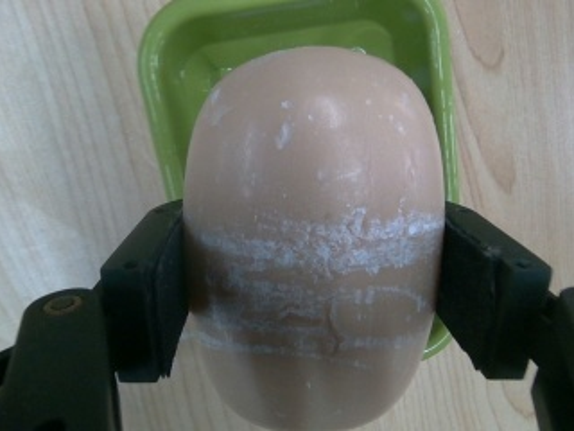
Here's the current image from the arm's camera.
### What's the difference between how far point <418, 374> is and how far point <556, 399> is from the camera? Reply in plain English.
Along the optical axis, point <418, 374> is offset behind point <556, 399> by 114 mm.

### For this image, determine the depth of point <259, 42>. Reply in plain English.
Judging by eye, point <259, 42> is 120 mm from the camera.

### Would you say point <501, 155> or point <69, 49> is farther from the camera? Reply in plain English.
Of the pair point <501, 155> and point <69, 49>, the one farther out is point <501, 155>.

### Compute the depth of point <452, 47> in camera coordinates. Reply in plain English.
The range from the camera to point <452, 47> is 148 mm.

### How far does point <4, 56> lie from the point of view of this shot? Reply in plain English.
The camera sees point <4, 56> at a depth of 137 mm.

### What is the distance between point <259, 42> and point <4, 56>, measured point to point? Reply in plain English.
Taking depth into account, point <259, 42> and point <4, 56> are 93 mm apart.

